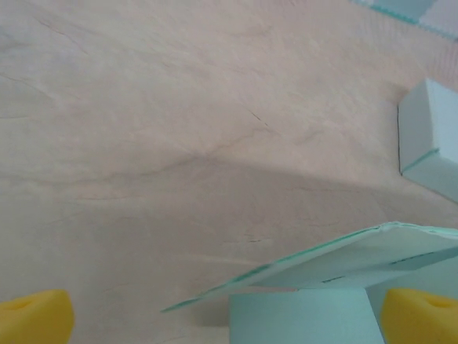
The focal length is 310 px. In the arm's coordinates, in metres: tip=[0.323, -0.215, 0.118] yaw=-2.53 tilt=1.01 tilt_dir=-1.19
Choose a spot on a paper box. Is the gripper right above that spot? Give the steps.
Paper box: pixel (342, 300)
Going straight down, the gripper lands at: (166, 333)
Error right in the picture ≈ 0.102 m
Error up in the picture ≈ 0.018 m
Picture right, in the arm's axes = (cos(yaw), sin(yaw)) = (cos(-2.53), sin(-2.53)) = (-0.819, -0.574)
Picture up, in the arm's axes = (-sin(yaw), cos(yaw)) = (0.574, -0.819)
Move = error right × picture right + error up × picture up = 0.102 × (-0.819, -0.574) + 0.018 × (0.574, -0.819) = (-0.073, -0.073) m
Goal = tip + move = (0.323, -0.215) + (-0.073, -0.073) = (0.250, -0.288) m
Length of the move = √((-0.073)² + (-0.073)²) = 0.103 m
Lined up (within 0.02 m)? 0.103 ≥ 0.02, so no
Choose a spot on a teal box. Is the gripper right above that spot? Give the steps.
Teal box: pixel (438, 119)
Going straight down, the gripper lands at: (166, 333)
Error right in the picture ≈ 0.231 m
Error up in the picture ≈ 0.183 m
Picture right, in the arm's axes = (cos(yaw), sin(yaw)) = (cos(-2.53), sin(-2.53)) = (-0.819, -0.574)
Picture up, in the arm's axes = (-sin(yaw), cos(yaw)) = (0.574, -0.819)
Move = error right × picture right + error up × picture up = 0.231 × (-0.819, -0.574) + 0.183 × (0.574, -0.819) = (-0.084, -0.282) m
Goal = tip + move = (0.323, -0.215) + (-0.084, -0.282) = (0.239, -0.497) m
Length of the move = √((-0.084)² + (-0.282)²) = 0.294 m
Lined up (within 0.02 m)? 0.294 ≥ 0.02, so no
